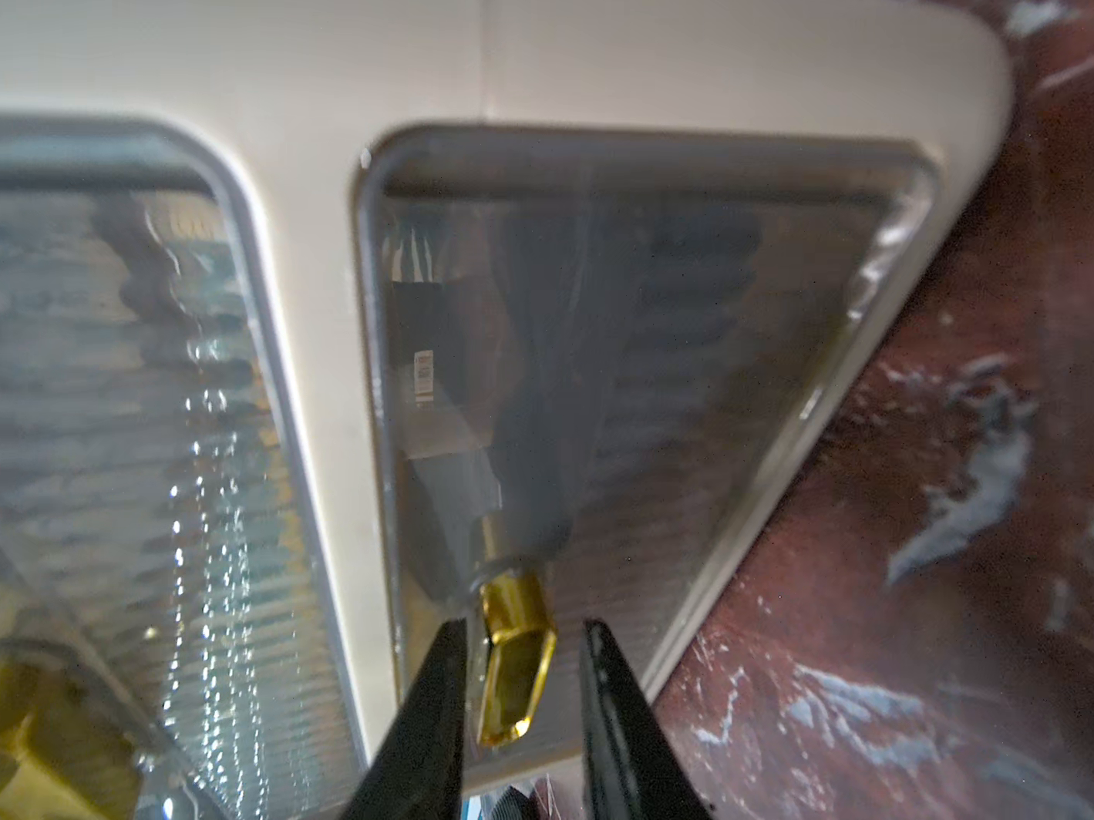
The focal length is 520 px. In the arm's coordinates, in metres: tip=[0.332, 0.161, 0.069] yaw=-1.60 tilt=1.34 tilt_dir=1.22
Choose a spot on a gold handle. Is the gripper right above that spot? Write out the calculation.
Gold handle: pixel (513, 665)
Where the gripper would land: (520, 646)
Offset right in the picture ≈ 0.002 m
Offset up in the picture ≈ -0.002 m
Picture right, in the arm's axes = (cos(yaw), sin(yaw)) = (cos(-1.60), sin(-1.60)) = (-0.029, -1.000)
Picture up, in the arm's axes = (-sin(yaw), cos(yaw)) = (1.000, -0.029)
Move = offset right × picture right + offset up × picture up = 0.002 × (-0.029, -1.000) + (-0.002) × (1.000, -0.029) = (-0.002, -0.002) m
Goal = tip + move = (0.332, 0.161) + (-0.002, -0.002) = (0.330, 0.159) m
Distance to move = √((-0.002)² + (-0.002)²) = 0.003 m
Lined up (within 0.02 m)? 0.003 < 0.02, so yes
